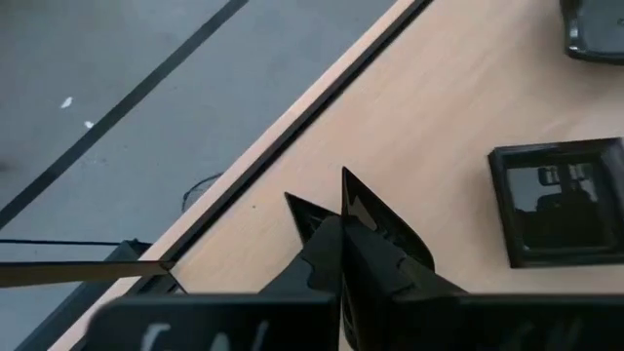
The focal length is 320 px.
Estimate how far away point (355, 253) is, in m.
0.080
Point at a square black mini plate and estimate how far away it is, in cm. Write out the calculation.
Position in the image: (558, 179)
Edges: (555, 143), (562, 265)
Size in the image = sqrt((562 - 555)^2 + (265 - 143)^2) = 122 px
Real size ≈ 6.2 cm
Depth = focal length * real size / size in the image = 320 * 6.2 / 122 = 16.3 cm
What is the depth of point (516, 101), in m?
0.192
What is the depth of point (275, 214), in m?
0.190
